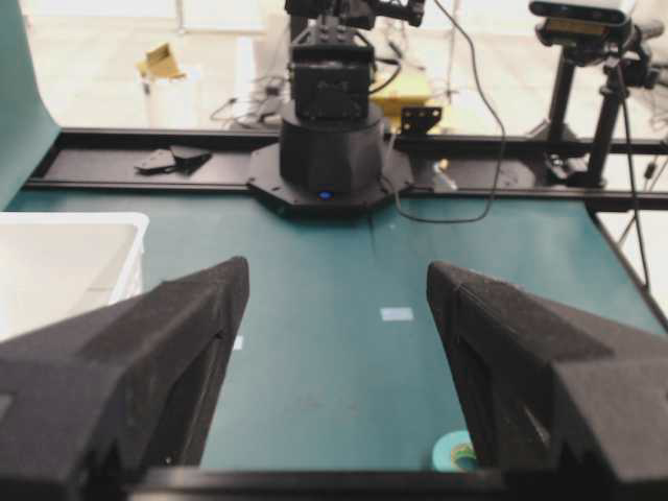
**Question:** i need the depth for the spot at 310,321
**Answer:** Depth: 638 mm.

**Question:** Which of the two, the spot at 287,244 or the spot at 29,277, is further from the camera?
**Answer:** The farther one is the spot at 287,244.

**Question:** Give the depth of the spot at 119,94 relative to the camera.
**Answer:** Approximately 3230 mm.

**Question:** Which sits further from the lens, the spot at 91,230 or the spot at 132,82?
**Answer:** I'd go with the spot at 132,82.

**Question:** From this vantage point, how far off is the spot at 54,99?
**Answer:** 3154 mm from the camera.

